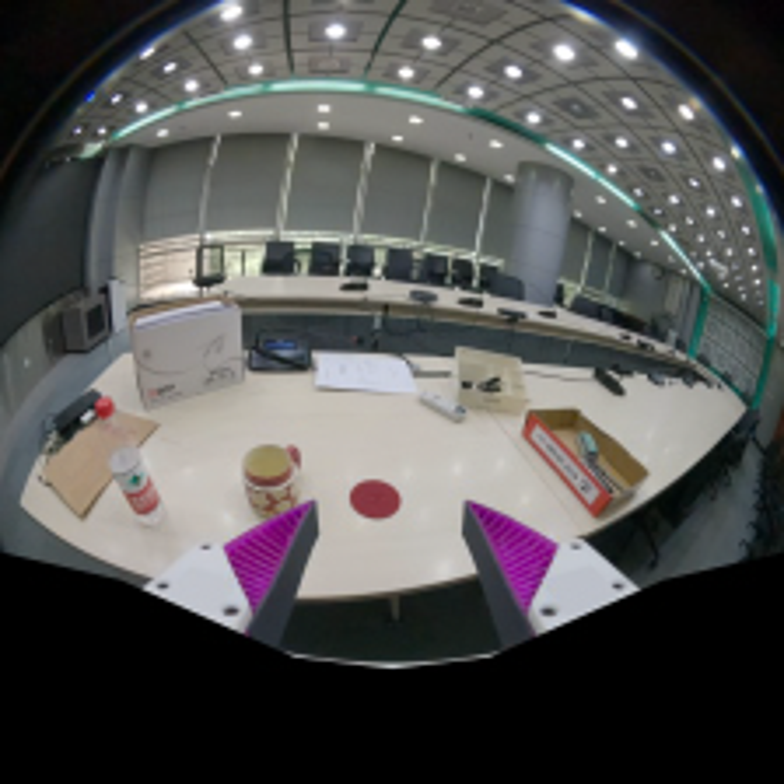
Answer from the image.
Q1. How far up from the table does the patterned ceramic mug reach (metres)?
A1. 0.093 m

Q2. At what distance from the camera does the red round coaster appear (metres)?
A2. 0.518 m

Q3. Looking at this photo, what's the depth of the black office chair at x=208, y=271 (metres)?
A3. 4.090 m

